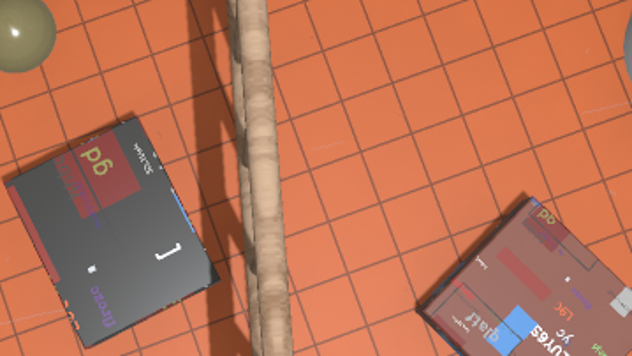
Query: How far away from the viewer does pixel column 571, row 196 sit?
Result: 66.1 cm.
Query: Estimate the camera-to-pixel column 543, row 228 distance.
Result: 63.1 cm.
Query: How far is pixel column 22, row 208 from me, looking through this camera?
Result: 61.3 cm.
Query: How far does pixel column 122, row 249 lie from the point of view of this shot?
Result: 61.5 cm.
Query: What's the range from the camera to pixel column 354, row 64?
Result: 66.1 cm.
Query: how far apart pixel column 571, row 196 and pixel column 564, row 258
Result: 4.3 cm.
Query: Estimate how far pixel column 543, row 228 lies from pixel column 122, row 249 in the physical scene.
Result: 19.6 cm.
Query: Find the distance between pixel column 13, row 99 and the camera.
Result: 64.8 cm.
